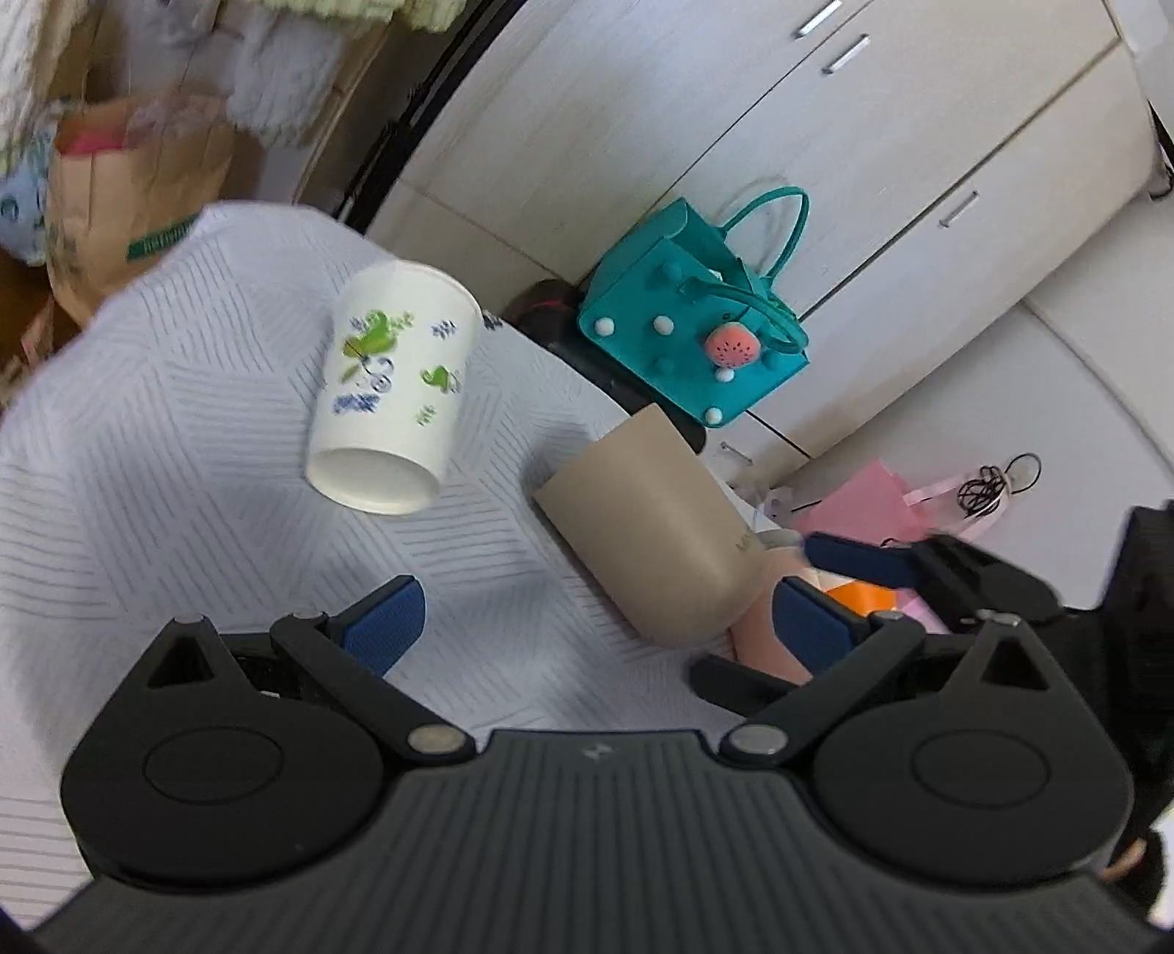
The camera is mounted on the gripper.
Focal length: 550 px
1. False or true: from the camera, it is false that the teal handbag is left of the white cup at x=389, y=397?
true
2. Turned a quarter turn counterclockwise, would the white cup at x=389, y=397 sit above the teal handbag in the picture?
no
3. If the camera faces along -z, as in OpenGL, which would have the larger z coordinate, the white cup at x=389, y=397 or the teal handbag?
the white cup
